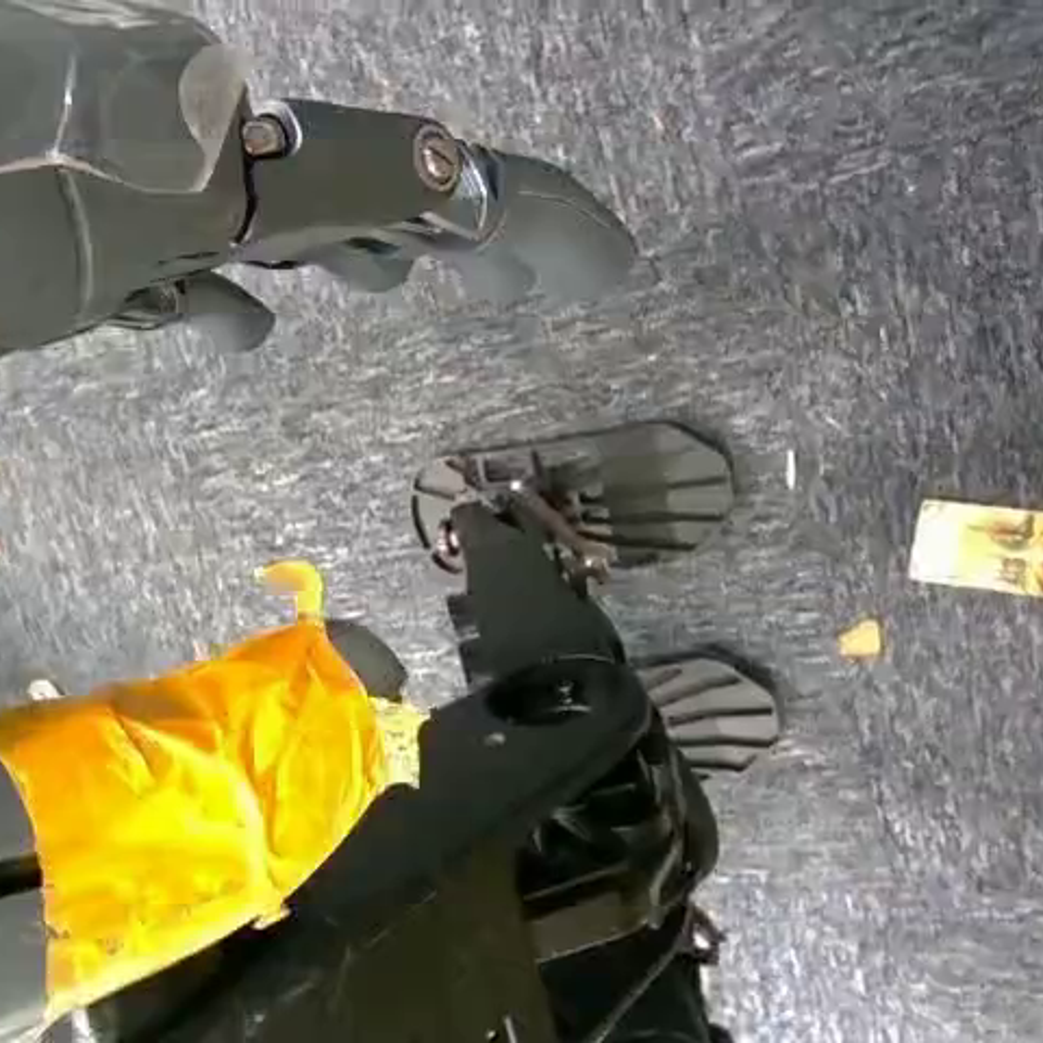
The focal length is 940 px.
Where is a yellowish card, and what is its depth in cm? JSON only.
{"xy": [989, 548], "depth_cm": 57.3}
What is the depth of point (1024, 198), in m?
0.511
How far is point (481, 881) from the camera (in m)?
0.235
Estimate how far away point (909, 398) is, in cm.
56.7
